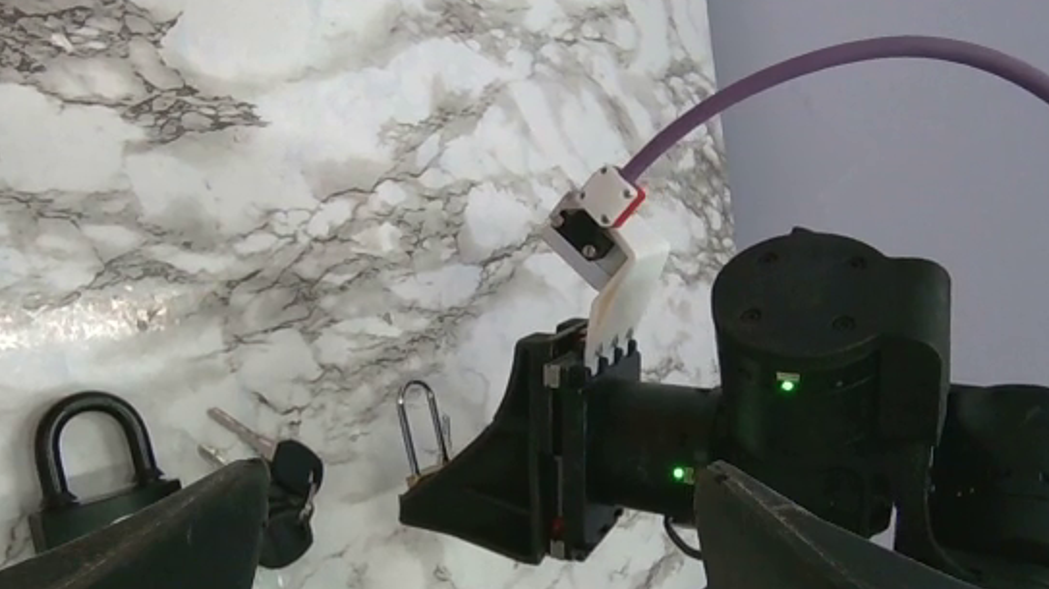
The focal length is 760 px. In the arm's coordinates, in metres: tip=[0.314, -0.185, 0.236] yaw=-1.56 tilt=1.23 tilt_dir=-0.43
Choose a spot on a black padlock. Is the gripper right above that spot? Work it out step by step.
Black padlock: pixel (66, 518)
Where the gripper would land: (68, 484)
Gap right in the picture ≈ -0.003 m
Gap up in the picture ≈ -0.012 m
Picture right, in the arm's axes = (cos(yaw), sin(yaw)) = (cos(-1.56), sin(-1.56)) = (0.011, -1.000)
Picture up, in the arm's axes = (-sin(yaw), cos(yaw)) = (1.000, 0.011)
Move = gap right × picture right + gap up × picture up = -0.003 × (0.011, -1.000) + (-0.012) × (1.000, 0.011) = (-0.012, 0.003) m
Target = tip + move = (0.314, -0.185) + (-0.012, 0.003) = (0.302, -0.182) m
Length of the move = √((-0.012)² + 0.003²) = 0.012 m
Lined up (within 0.02 m)? 0.012 < 0.02, so yes
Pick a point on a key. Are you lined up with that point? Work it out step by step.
Key: pixel (298, 470)
Where the gripper would land: (68, 484)
Gap right in the picture ≈ 0.102 m
Gap up in the picture ≈ 0.008 m
Picture right, in the arm's axes = (cos(yaw), sin(yaw)) = (cos(-1.56), sin(-1.56)) = (0.011, -1.000)
Picture up, in the arm's axes = (-sin(yaw), cos(yaw)) = (1.000, 0.011)
Move = gap right × picture right + gap up × picture up = 0.102 × (0.011, -1.000) + 0.008 × (1.000, 0.011) = (0.009, -0.102) m
Target = tip + move = (0.314, -0.185) + (0.009, -0.102) = (0.323, -0.287) m
Length of the move = √(0.009² + (-0.102)²) = 0.102 m
Lined up (within 0.02 m)? 0.102 ≥ 0.02, so no
